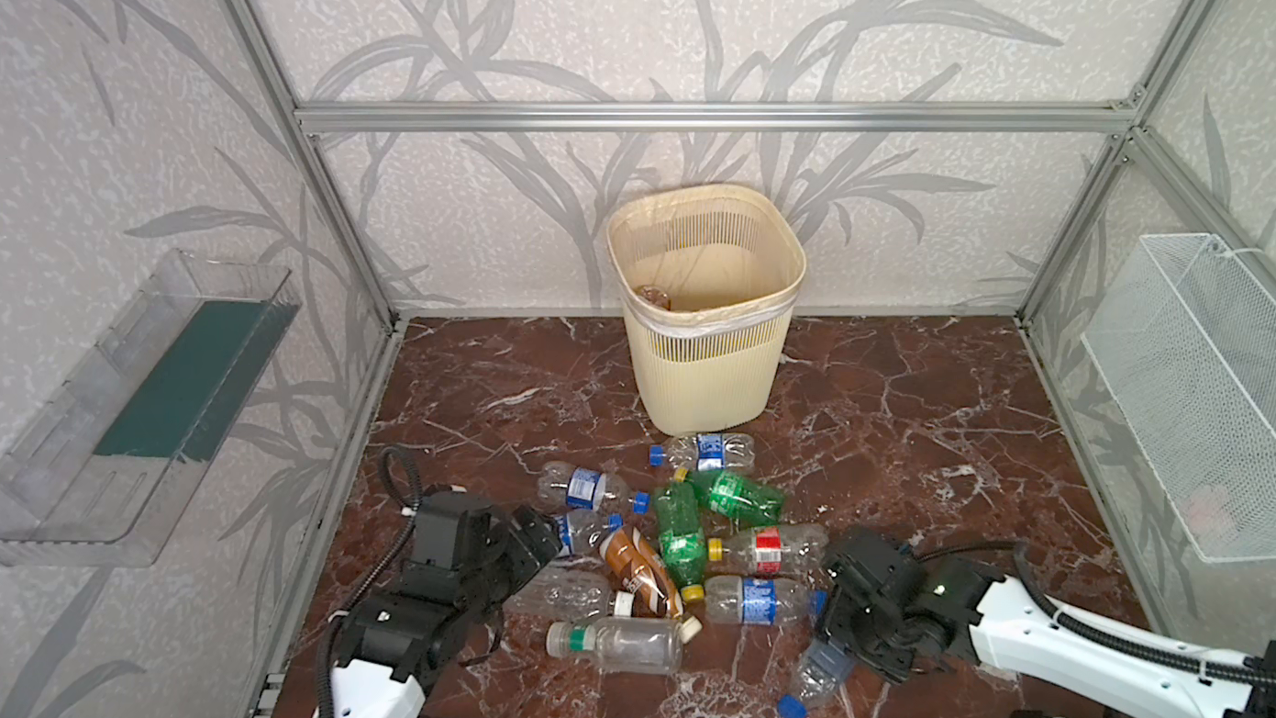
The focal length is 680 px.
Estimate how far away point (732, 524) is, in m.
0.972
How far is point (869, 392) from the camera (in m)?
1.132
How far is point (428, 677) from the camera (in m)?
0.542
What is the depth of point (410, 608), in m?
0.551
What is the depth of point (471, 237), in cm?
116.0
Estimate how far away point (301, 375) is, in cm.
102.5
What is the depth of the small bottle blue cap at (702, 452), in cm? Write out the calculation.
Actual span ~ 16.5 cm
Opposite edges: (648, 452), (757, 452)
Span in pixels = 757 - 648 = 109 px
Distance = focal length * actual span / span in pixels = 680 * 16.5 / 109 = 102.9 cm
